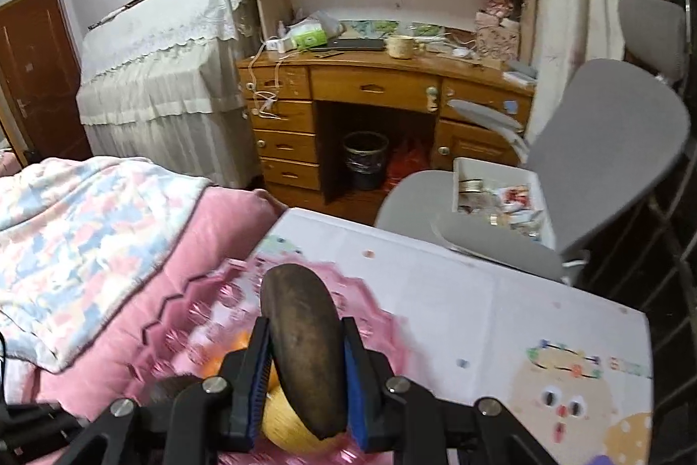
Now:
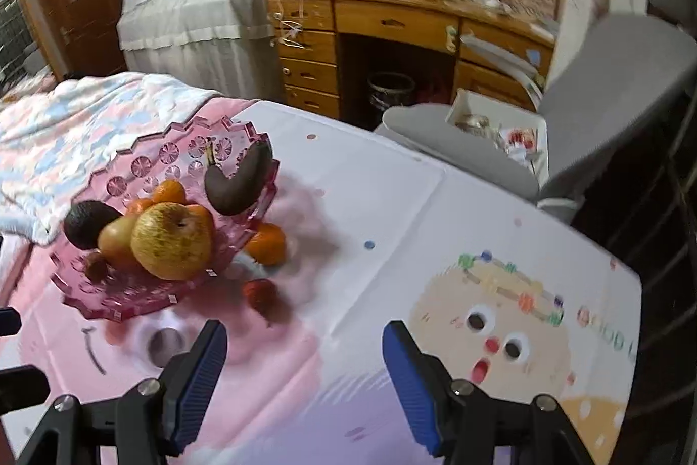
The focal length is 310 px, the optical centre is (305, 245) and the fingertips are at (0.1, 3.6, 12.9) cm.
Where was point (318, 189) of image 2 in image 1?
[401, 317]
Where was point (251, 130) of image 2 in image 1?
[336, 272]
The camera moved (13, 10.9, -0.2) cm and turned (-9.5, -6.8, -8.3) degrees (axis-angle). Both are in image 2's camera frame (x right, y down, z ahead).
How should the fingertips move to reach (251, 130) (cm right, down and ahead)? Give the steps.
Match in image 1: (336, 272)
Lens distortion: small
Corrected for the turn = (336, 272) rotated by (9.5, 6.8, 8.3) degrees = (373, 228)
Shift in x = 373 − 251 = 122 px
Pixels from centre = 373 − 305 = 68 px
Depth = (focal length × move right − pixels from centre × move ahead) / shift = (310 × 13 − 68 × (-0.2)) / 122 = (4030 − (-13.6)) / 122 = 4043.6 / 122 = 33.1 cm
Right of the camera ≈ -6.2 cm
Down from the camera ≈ -13.0 cm
Offset = (right, down, depth) − fingertips = (-6.2, -13.0, 33.1) − (0.1, 3.6, 12.9) = (-6.3, -16.6, 20.2) cm
Between the fingers? no
